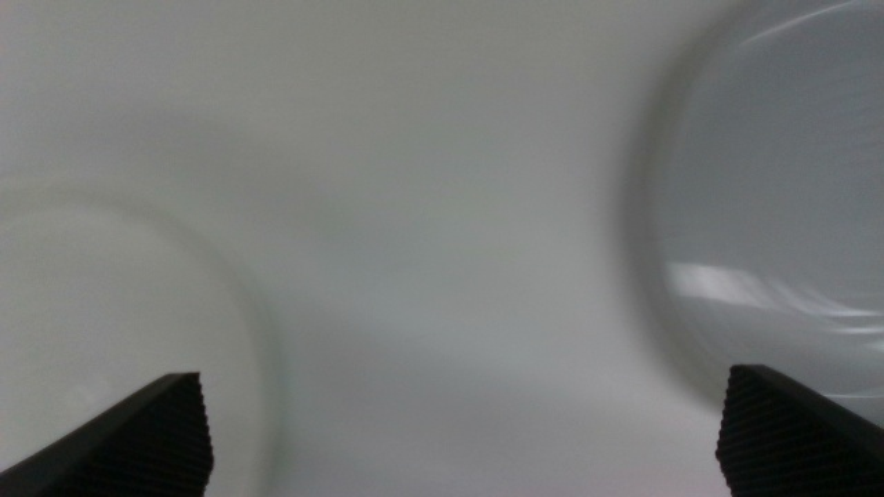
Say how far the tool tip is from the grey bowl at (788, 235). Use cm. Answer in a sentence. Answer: The Euclidean distance from the gripper fingertips to the grey bowl at (788, 235) is 20.1 cm.
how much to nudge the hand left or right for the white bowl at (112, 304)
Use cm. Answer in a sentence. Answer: The arm's lateral step to align the jaws with the white bowl at (112, 304) is 14.2 cm left.
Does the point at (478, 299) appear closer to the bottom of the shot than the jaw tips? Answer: No.
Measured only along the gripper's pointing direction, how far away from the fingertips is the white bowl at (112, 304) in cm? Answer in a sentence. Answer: The forward distance from the fingertips along the tool axis to the white bowl at (112, 304) is 13.1 cm.
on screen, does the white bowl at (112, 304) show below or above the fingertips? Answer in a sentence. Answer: In the photo, the white bowl at (112, 304) is above the fingertips.
